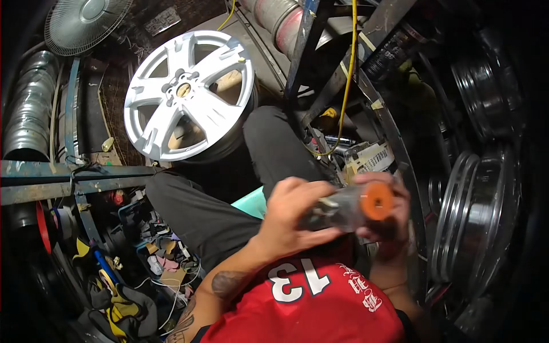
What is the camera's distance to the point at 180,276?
72.9 cm

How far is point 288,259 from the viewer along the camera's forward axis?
1.152ft

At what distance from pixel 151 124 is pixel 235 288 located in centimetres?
52.3

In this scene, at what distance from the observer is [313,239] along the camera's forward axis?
0.727 feet

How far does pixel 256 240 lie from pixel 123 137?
3.122 ft

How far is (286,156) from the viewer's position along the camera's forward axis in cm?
41.9

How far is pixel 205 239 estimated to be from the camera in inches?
15.69

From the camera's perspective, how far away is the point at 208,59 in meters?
0.475

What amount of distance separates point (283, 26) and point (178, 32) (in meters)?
0.951

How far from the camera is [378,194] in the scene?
5.39 inches

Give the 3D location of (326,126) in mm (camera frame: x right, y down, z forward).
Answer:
(310, -216, 855)

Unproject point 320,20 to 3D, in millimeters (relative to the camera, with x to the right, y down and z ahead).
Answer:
(129, -354, 291)

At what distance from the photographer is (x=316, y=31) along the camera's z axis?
34.1cm

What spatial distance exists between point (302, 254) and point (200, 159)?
0.482m

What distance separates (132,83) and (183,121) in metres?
0.285

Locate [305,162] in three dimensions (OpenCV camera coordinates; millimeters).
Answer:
(94, -14, 421)

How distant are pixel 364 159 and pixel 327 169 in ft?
1.064

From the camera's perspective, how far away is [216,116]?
1.495ft
